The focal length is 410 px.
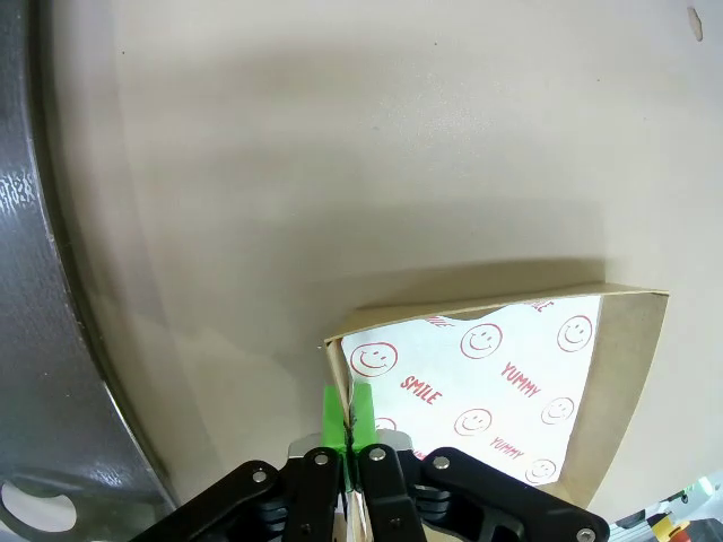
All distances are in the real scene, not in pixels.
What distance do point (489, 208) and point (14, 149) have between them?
7.11 inches

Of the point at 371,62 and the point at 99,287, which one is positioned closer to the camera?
the point at 371,62

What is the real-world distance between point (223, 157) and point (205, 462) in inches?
5.92

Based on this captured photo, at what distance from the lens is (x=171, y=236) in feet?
0.459

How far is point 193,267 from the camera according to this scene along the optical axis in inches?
5.72

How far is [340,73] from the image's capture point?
122 millimetres

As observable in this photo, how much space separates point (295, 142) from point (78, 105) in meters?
0.085

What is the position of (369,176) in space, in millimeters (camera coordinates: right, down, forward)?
(5, -35, 137)

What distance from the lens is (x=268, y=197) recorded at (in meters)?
0.137

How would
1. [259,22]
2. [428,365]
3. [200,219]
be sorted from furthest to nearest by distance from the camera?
[428,365] > [200,219] > [259,22]

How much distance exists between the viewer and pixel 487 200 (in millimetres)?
143

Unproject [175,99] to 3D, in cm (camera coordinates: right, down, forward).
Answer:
(-6.0, -6.1, 12.1)

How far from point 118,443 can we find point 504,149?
21.7 centimetres

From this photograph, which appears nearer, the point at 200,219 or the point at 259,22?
the point at 259,22

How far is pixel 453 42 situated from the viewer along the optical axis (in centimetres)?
11.9

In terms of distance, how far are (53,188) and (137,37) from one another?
64 millimetres

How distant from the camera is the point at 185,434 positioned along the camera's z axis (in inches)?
7.01

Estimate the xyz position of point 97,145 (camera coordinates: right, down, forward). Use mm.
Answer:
(-94, -49, 124)

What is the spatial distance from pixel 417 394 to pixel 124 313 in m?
0.127

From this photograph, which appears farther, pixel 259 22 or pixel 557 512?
pixel 259 22

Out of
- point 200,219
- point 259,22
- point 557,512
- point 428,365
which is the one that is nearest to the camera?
point 557,512

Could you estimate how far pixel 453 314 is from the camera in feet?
0.498

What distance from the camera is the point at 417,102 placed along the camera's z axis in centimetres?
12.7
